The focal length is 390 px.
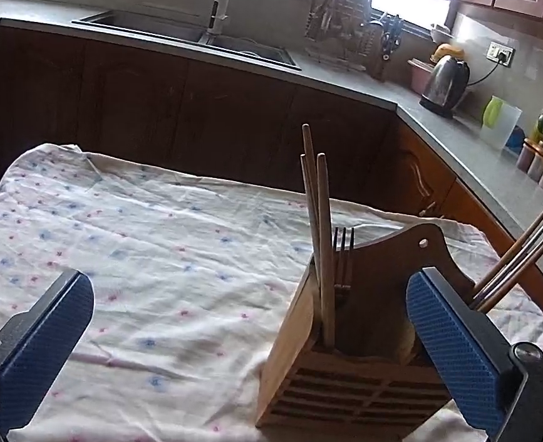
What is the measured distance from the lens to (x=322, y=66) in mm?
1413

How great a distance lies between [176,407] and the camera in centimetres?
28.1

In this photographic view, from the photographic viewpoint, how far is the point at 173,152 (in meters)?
1.286

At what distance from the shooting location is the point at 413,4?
1695 mm

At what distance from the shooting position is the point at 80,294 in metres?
0.101

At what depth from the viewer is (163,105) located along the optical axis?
1184mm

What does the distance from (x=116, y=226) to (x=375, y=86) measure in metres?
1.253

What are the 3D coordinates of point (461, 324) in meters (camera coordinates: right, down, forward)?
(0.047, 0.027, 0.086)

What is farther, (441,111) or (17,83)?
(441,111)

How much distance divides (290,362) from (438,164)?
0.892 m

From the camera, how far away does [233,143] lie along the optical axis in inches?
50.52

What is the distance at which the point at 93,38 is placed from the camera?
1.024m

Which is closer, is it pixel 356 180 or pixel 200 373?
pixel 200 373

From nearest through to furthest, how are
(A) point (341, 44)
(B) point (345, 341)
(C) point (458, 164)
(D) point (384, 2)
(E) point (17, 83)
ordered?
1. (B) point (345, 341)
2. (C) point (458, 164)
3. (E) point (17, 83)
4. (A) point (341, 44)
5. (D) point (384, 2)

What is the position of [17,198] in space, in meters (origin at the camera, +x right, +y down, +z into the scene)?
(-0.312, -0.017, 0.404)

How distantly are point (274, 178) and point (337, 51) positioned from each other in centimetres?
64.5

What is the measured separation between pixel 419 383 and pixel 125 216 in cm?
37.0

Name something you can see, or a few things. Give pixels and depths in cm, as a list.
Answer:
- cloth-covered table (153, 252): 41.7 cm
- wooden utensil holder (347, 384): 24.8 cm
- L-shaped kitchen counter (27, 14): 104.7 cm
